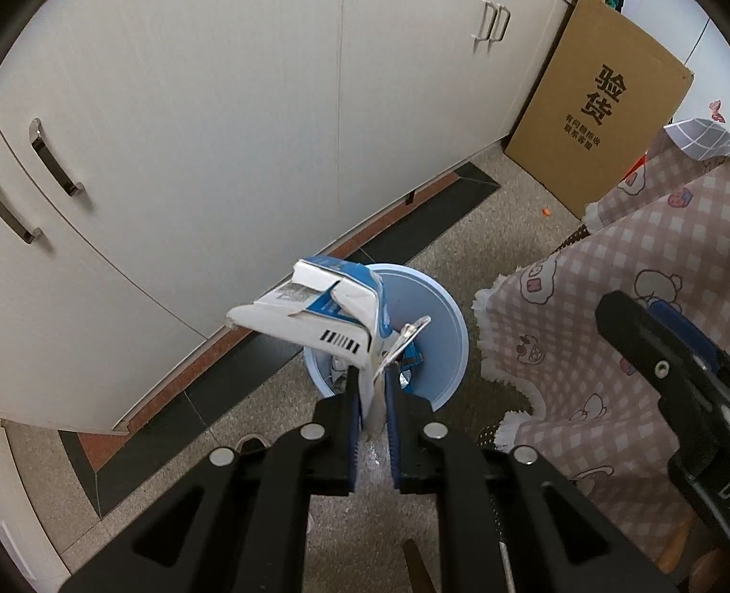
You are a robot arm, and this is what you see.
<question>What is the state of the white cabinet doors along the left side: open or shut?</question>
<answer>Shut</answer>
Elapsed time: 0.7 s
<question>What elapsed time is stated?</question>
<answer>The stated elapsed time is 0.7 s.</answer>
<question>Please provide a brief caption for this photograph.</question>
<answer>Gripper holding packaging above a round container</answer>
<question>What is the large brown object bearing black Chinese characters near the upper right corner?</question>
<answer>It is a cardboard box.</answer>
<question>what depth is the cabinets near (x=224, y=125) at
Measure in inches. Leave out the unit.</question>
<answer>10.5</answer>
<question>What's the depth of pixel (x=247, y=226) in this frame? Measure in inches. Leave out the unit.</question>
<answer>17.0</answer>
<question>How far is the cabinets near (x=224, y=125) located from pixel (x=520, y=103)? Measure in inches. Leave out the unit.</question>
<answer>41.4</answer>
